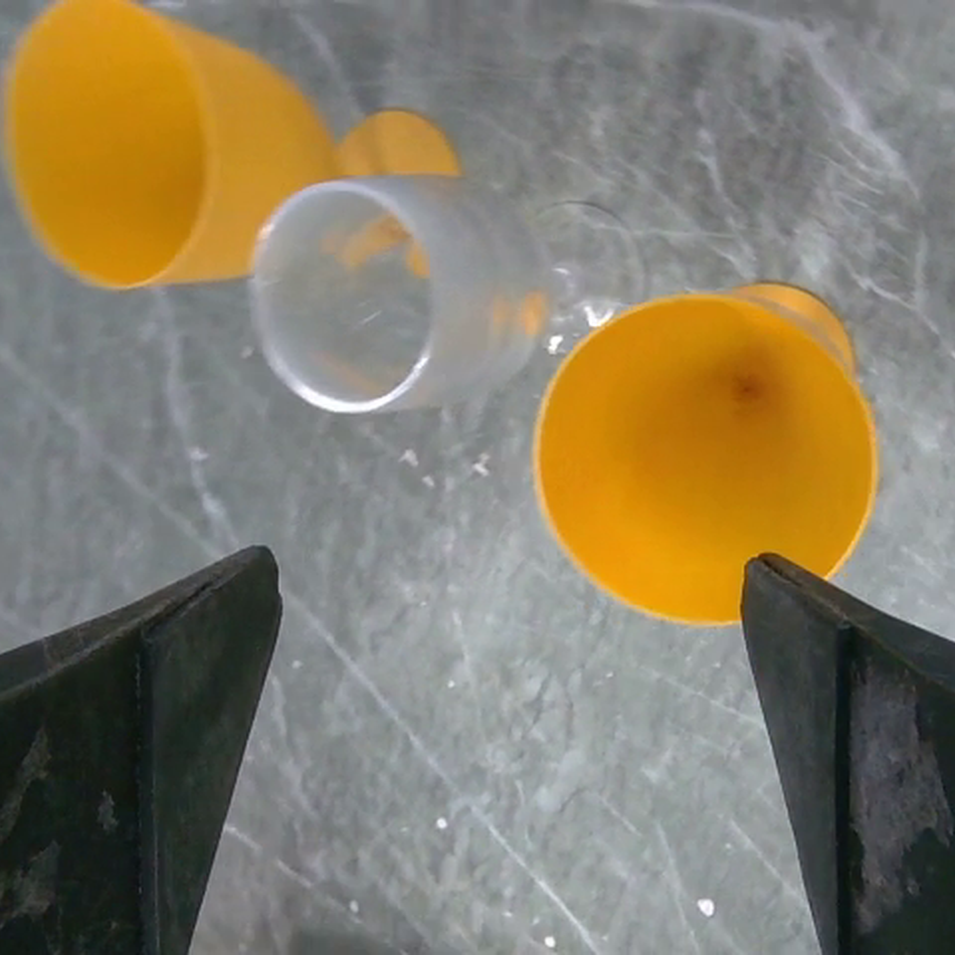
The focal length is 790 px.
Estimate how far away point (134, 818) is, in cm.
9.3
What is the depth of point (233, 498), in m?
0.465
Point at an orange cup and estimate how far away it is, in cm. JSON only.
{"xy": [156, 140], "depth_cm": 27.0}
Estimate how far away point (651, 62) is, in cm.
32.2
